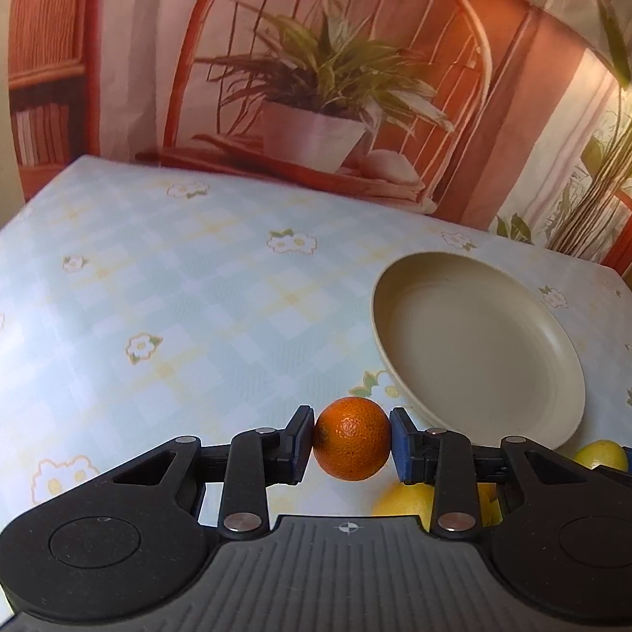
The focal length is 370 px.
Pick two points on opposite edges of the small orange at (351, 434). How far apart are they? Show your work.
Physical span ≈ 3.4 cm
Edge pixels: (351, 396), (351, 480)
Span in pixels = 480 - 396 = 84 px
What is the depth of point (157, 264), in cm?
26.0
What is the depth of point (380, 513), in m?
0.152
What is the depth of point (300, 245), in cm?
32.0
